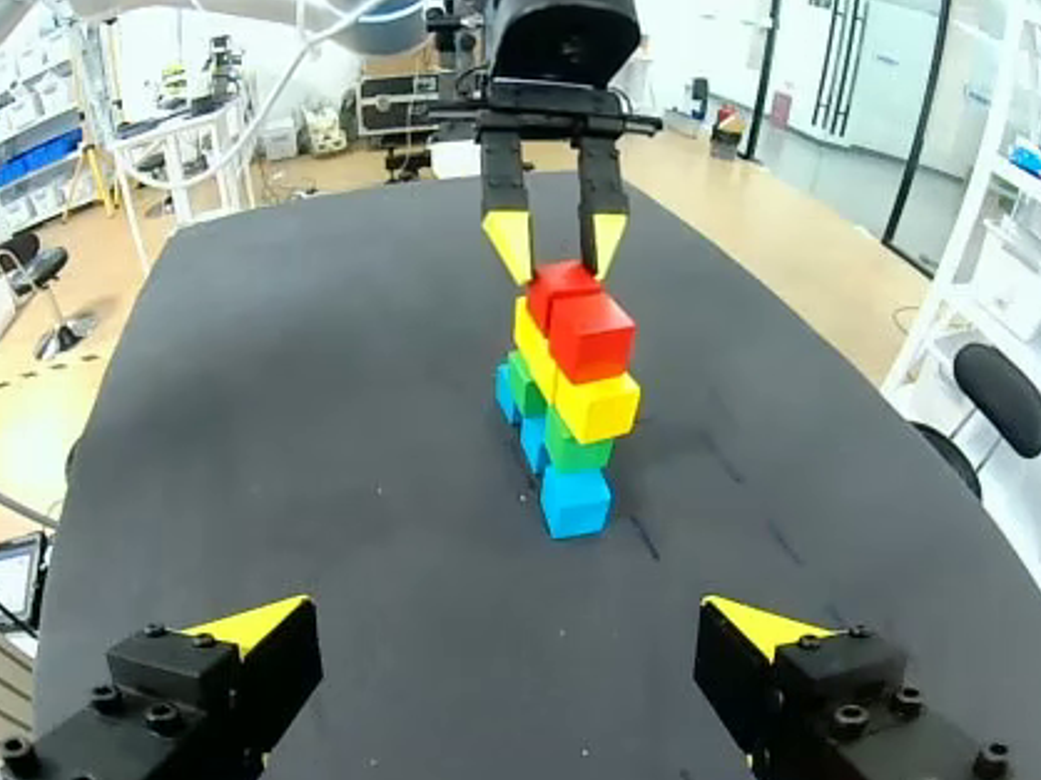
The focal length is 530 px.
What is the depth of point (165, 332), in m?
0.415
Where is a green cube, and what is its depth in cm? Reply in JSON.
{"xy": [569, 457], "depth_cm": 27.6}
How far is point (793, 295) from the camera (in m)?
2.144
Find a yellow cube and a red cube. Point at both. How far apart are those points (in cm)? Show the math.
Yellow cube: pixel (596, 412), depth ≈ 25.0 cm
Red cube: pixel (591, 327), depth ≈ 23.3 cm
Offset across the image ≈ 3.8 cm
Depth offset = 25.0 − 23.3 = 1.7 cm
Straight-line distance = √(offset across the image² + depth offset²) = √(3.8² + 1.7²) = 4.2 cm
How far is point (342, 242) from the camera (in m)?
0.543
